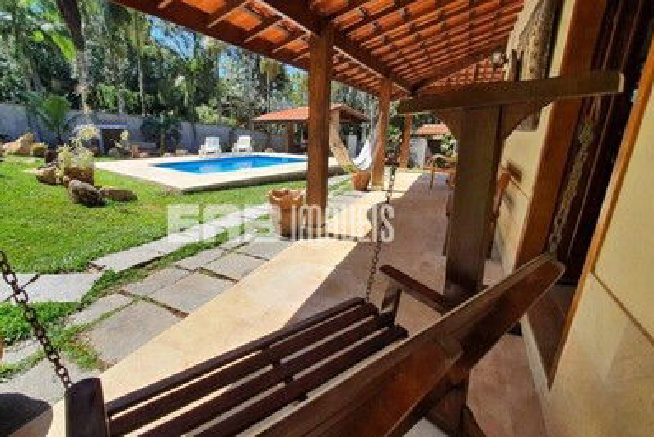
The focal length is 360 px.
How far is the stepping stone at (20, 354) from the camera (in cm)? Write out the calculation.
Edges: (0, 359), (39, 345)
Physical span ≈ 25.7 cm
Span in the image = sqrt((39 - 0)^2 + (359 - 345)^2) = 41 px
Depth = focal length * physical span / span in the image = 360 * 25.7 / 41 = 225.7 cm
